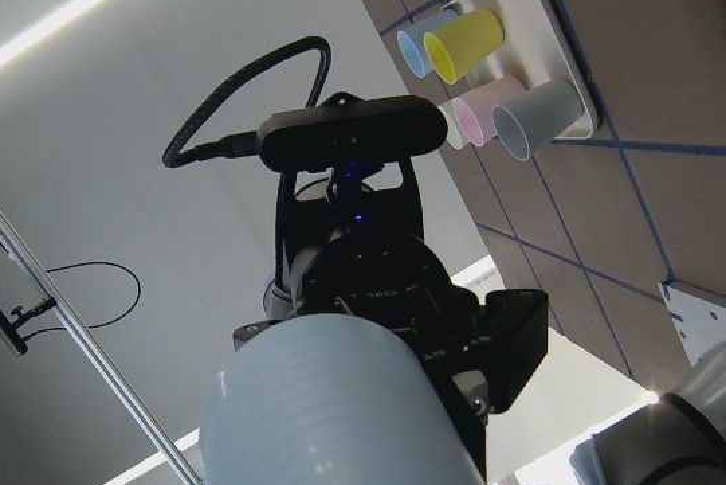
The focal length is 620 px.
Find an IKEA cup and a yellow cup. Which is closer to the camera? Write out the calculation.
IKEA cup: pixel (528, 120), depth ~ 72.4 cm
Yellow cup: pixel (459, 45), depth ~ 81.6 cm
Depths: 72.4 < 81.6
Closer: IKEA cup
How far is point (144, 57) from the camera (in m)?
2.129
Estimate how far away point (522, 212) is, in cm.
114.6
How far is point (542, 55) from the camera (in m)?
0.757
